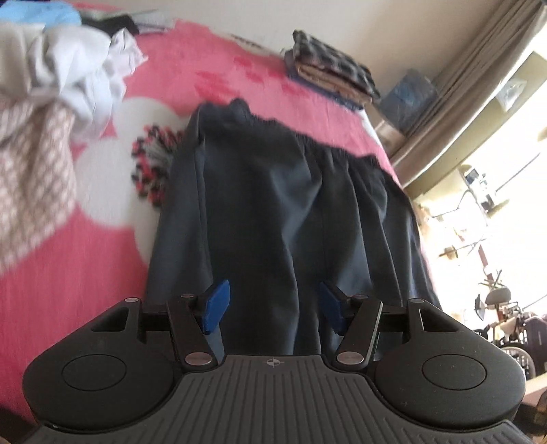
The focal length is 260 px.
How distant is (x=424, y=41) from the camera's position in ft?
3.414

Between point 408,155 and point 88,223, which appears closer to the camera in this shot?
point 88,223

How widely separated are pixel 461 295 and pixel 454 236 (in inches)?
24.09

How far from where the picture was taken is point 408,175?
4.825ft

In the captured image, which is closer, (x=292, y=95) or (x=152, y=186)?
(x=152, y=186)

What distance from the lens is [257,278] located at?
21.2cm

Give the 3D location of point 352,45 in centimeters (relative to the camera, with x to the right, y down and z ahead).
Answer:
(44.9, -103.4, 115.1)

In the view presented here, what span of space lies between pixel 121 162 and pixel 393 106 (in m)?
1.534

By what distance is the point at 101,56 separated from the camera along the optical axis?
0.149m

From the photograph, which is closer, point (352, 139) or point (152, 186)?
point (152, 186)

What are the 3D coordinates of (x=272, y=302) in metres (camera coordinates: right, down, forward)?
(-0.001, 0.062, 0.201)

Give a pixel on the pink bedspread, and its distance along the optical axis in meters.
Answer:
[68, 266], 0.150 meters

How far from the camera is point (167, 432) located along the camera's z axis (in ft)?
0.114

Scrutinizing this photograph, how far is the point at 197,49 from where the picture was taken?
428 millimetres

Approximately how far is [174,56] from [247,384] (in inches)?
20.12

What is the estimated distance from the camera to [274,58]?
1.936 ft

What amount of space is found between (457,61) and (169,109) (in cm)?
173.3

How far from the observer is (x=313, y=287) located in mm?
242
